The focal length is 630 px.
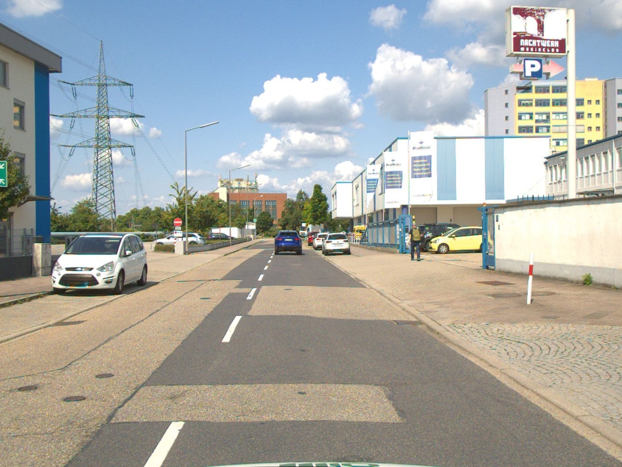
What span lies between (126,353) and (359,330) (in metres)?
4.01

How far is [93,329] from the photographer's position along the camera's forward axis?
445 inches

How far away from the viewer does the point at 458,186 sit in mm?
65586

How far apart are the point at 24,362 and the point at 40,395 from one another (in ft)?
7.02

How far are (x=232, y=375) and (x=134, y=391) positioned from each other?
1.19 meters

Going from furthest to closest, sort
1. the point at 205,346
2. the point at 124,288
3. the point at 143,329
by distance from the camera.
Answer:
the point at 124,288 → the point at 143,329 → the point at 205,346

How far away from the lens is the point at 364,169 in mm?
58133

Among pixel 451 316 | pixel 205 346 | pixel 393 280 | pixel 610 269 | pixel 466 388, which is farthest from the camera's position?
pixel 393 280

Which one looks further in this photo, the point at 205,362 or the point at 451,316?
the point at 451,316

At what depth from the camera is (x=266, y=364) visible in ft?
25.3

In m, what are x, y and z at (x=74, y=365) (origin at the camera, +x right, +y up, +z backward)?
(-3.01, -1.60, -7.93)

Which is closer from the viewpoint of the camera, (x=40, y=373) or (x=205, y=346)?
(x=40, y=373)

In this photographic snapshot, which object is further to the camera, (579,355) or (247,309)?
(247,309)

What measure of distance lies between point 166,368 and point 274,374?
1378 mm

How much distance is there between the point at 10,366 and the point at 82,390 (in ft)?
6.98

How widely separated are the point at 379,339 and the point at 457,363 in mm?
1989

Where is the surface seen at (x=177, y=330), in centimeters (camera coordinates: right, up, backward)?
(-225, -156, -1052)

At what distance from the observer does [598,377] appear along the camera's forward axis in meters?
7.05

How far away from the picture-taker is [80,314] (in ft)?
44.6

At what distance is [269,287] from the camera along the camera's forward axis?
62.1 ft

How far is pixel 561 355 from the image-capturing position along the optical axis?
8.31 metres

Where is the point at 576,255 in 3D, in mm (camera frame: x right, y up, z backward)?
(6709, -518, -16018)

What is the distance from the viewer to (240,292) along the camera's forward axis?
686 inches
